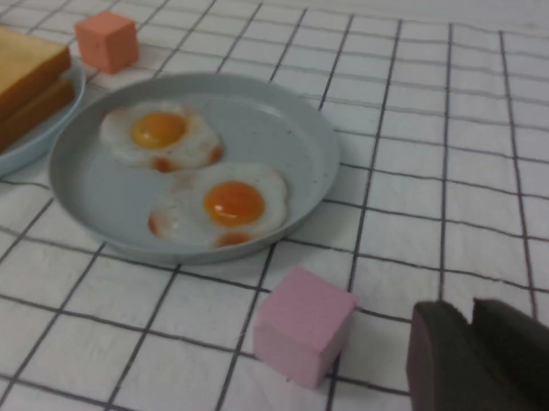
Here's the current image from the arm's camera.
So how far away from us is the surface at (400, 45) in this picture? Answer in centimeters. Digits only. 49.0
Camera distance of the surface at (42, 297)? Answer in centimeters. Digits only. 26.9
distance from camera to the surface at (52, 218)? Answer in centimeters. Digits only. 31.1
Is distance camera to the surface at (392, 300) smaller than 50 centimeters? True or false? True.
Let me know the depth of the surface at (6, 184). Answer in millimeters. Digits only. 330
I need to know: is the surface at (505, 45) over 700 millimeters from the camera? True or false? False.
